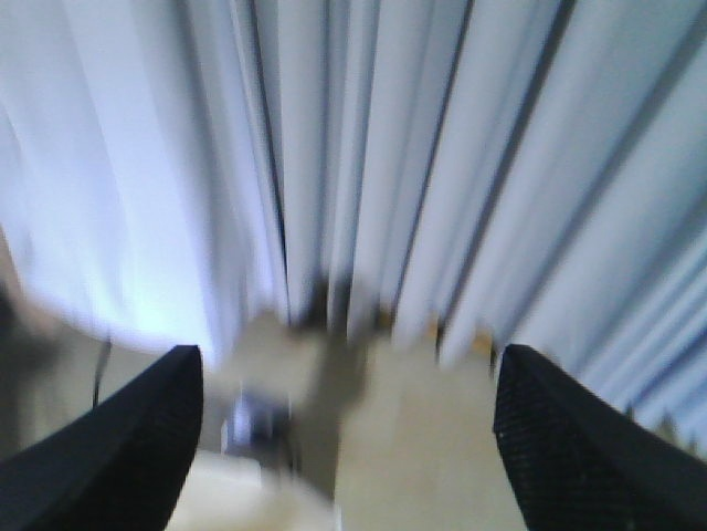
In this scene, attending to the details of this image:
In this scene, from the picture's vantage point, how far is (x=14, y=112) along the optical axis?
0.735m

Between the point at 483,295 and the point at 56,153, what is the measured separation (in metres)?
0.717

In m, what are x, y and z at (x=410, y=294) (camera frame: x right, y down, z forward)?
(0.104, 0.091, 1.051)

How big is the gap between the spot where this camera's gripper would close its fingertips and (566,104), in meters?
0.640

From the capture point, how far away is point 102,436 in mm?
80

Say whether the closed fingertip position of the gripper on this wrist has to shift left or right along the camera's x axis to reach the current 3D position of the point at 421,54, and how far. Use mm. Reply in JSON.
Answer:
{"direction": "right", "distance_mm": 81}

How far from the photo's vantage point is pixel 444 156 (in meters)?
0.786

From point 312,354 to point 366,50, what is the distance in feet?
2.274

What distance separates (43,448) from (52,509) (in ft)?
0.063

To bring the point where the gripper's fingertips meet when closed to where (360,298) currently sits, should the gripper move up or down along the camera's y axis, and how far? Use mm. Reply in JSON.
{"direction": "down", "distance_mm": 70}

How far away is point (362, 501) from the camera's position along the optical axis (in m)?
1.004

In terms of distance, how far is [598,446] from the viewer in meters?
0.080

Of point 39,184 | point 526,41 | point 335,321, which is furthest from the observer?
point 335,321

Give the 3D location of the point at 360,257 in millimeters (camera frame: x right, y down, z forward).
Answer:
(8, 18, 975)

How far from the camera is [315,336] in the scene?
3.947 ft

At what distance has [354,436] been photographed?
1075 mm

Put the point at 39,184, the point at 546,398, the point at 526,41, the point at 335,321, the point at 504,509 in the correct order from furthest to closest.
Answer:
1. the point at 335,321
2. the point at 504,509
3. the point at 39,184
4. the point at 526,41
5. the point at 546,398

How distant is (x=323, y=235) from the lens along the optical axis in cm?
103.6

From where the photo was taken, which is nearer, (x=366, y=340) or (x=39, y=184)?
(x=39, y=184)

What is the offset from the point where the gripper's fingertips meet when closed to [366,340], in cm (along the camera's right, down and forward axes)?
(2.2, 17.4, 108.3)

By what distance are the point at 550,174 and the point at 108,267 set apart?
732 mm

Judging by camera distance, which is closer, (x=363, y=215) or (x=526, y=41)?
(x=526, y=41)

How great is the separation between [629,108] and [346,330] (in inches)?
28.54

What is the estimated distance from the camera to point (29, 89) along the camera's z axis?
72.5 cm

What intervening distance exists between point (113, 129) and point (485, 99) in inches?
20.22

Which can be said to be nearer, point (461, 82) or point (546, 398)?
point (546, 398)

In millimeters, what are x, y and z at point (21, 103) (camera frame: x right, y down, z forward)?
(-444, -191, 731)
